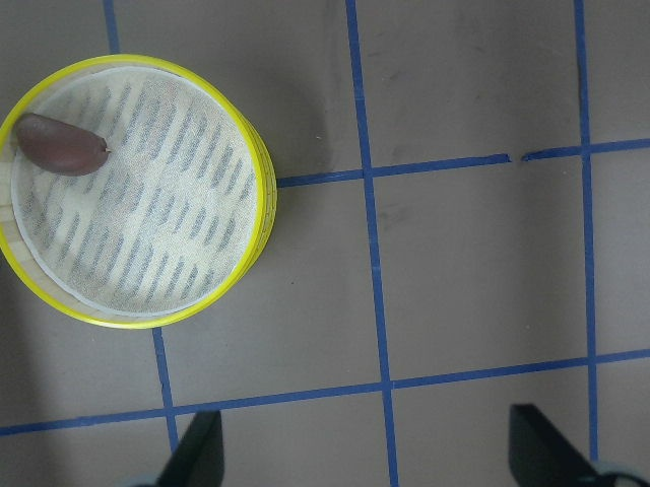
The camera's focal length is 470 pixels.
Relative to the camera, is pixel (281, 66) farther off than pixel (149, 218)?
Yes.
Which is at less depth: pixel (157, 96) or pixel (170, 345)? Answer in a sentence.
It looks like pixel (157, 96) is nearer.
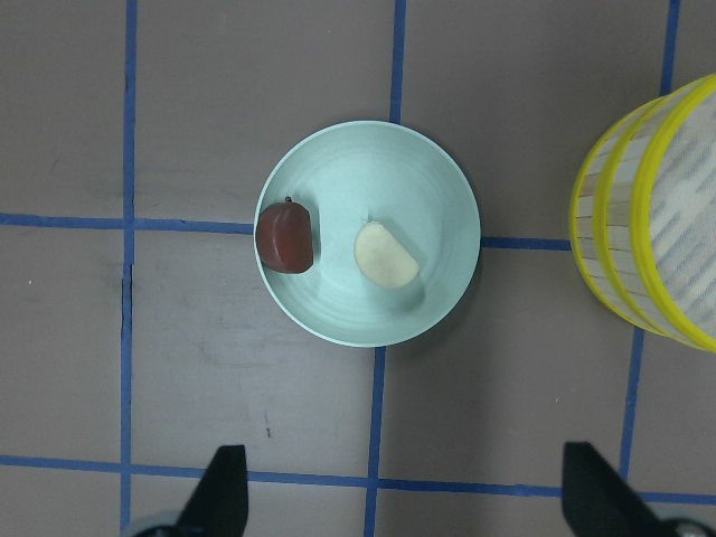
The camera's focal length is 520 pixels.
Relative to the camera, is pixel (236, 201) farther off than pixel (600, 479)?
Yes.
